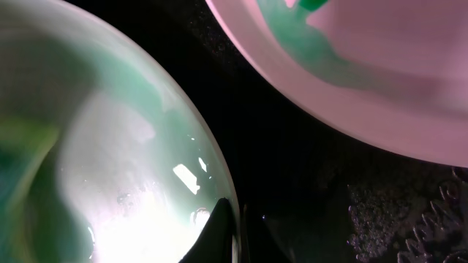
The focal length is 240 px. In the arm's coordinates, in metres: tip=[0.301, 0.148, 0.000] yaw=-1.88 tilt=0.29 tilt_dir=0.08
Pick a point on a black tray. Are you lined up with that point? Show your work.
Black tray: at (293, 168)
Where the gripper would land: (233, 210)
Gap right in the image ≈ 0.024 m
Gap up in the image ≈ 0.019 m
Image right, in the arm's axes = (cos(yaw), sin(yaw)) = (cos(-1.88), sin(-1.88)) = (-0.304, -0.953)
Image up, in the arm's axes = (-sin(yaw), cos(yaw)) = (0.953, -0.304)
Move = gap right × image right + gap up × image up = 0.024 × (-0.304, -0.953) + 0.019 × (0.953, -0.304) = (0.011, -0.029) m
Goal = tip + move = (0.301, 0.148) + (0.011, -0.029) = (0.312, 0.119) m
Distance to move = √(0.011² + (-0.029)²) = 0.031 m
Lined up (within 0.02 m)? 0.031 ≥ 0.02, so no
